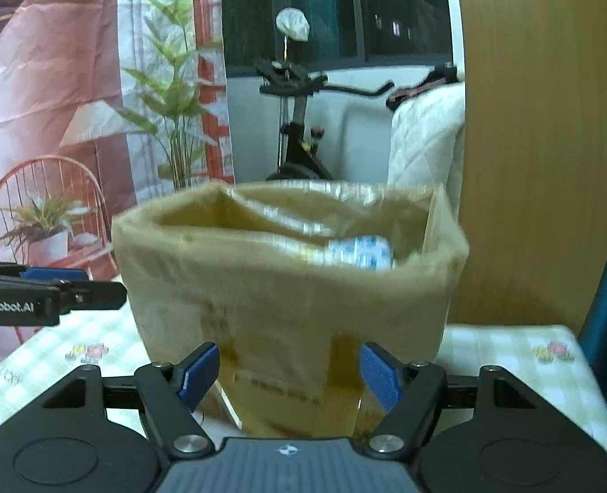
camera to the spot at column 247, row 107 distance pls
153.5 centimeters
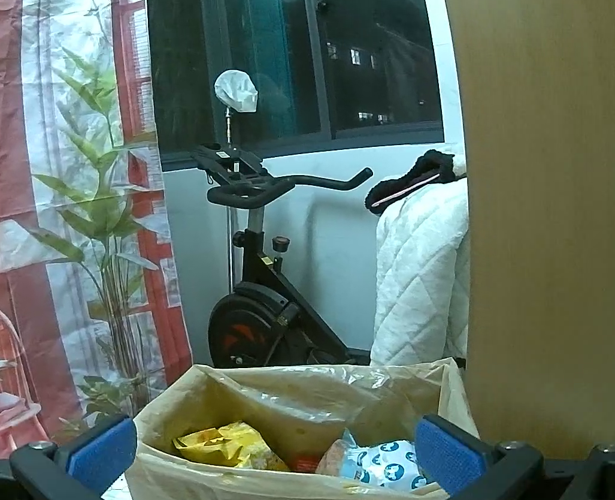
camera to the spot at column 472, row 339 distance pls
69.1 centimeters
